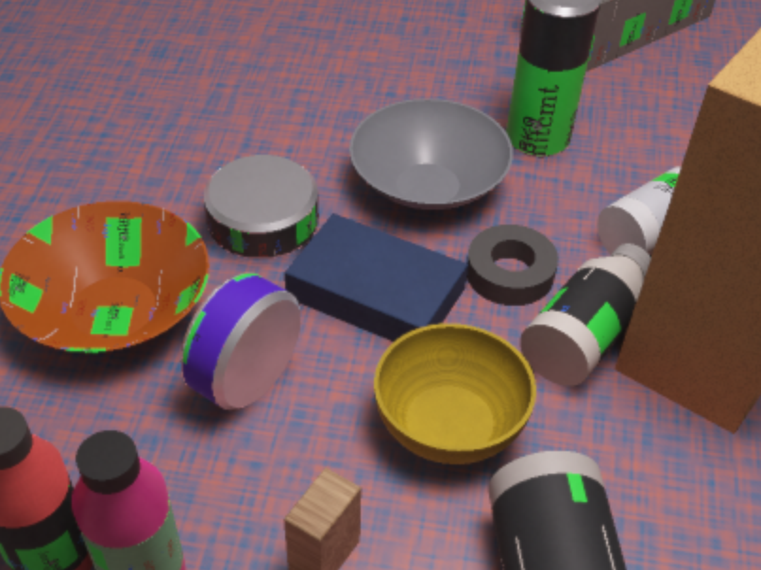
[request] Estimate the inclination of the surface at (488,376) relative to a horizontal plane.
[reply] About 53 degrees
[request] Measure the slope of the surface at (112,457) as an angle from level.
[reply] About 0 degrees
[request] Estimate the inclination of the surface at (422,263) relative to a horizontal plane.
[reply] About 0 degrees
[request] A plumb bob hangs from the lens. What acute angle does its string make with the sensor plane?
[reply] About 46 degrees
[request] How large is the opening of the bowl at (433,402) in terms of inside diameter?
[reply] About 95 millimetres
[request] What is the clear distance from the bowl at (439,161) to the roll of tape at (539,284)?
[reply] About 23 millimetres
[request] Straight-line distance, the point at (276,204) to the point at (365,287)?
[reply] About 99 millimetres
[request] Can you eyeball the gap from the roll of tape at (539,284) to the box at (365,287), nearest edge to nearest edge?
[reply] About 5 millimetres
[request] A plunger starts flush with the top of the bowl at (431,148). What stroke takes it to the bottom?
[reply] About 35 millimetres
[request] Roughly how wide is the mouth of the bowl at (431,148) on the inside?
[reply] About 120 millimetres
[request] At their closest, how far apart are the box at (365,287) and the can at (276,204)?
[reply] About 13 millimetres
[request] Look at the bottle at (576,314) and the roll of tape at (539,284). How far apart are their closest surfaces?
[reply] About 16 millimetres
